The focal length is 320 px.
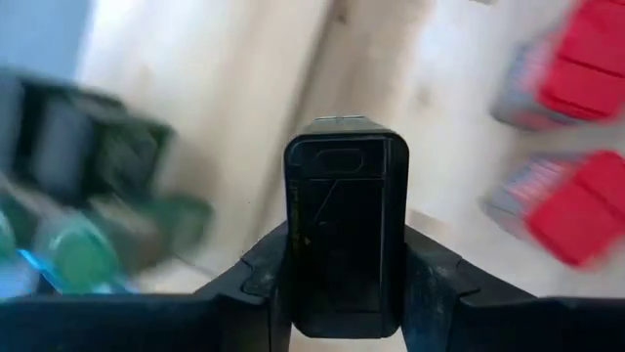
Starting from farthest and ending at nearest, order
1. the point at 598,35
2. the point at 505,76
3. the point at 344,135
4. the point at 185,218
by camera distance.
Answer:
the point at 505,76
the point at 185,218
the point at 598,35
the point at 344,135

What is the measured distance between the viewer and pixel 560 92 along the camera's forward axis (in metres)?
0.18

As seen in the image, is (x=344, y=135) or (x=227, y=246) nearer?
(x=344, y=135)

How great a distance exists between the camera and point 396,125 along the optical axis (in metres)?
0.27

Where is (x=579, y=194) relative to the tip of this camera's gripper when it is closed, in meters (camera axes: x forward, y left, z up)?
(0.069, -0.141, 0.010)

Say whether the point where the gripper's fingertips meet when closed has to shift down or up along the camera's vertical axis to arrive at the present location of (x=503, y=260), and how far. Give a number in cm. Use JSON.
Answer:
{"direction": "down", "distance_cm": 5.0}

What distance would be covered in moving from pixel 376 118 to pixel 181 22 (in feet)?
0.59

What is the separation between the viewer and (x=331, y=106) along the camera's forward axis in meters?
0.28

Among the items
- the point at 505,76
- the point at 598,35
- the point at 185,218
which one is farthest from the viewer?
the point at 505,76

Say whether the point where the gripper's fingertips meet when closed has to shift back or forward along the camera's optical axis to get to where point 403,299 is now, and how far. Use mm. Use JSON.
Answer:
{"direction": "back", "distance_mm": 24}

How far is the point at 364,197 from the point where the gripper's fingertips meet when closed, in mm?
34

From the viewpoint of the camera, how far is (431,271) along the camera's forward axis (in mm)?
68

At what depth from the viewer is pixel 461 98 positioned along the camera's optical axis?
0.26 metres

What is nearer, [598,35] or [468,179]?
[598,35]

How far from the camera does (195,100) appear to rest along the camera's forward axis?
0.849 feet

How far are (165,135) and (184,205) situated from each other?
2.25 inches

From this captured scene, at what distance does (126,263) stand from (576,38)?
284mm

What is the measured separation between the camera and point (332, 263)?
0.272 feet

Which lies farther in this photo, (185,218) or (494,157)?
(494,157)

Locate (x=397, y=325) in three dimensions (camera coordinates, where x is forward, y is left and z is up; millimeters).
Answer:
(87, -23, -41)

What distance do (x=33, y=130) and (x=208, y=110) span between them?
11.1cm

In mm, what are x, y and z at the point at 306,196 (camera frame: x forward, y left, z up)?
(80, 2, -4)

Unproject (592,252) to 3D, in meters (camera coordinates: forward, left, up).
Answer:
(0.180, -0.160, -0.043)

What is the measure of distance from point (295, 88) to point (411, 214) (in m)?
0.14

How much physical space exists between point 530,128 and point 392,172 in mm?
226

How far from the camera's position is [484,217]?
26.5 centimetres

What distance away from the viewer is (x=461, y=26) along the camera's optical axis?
0.26 metres
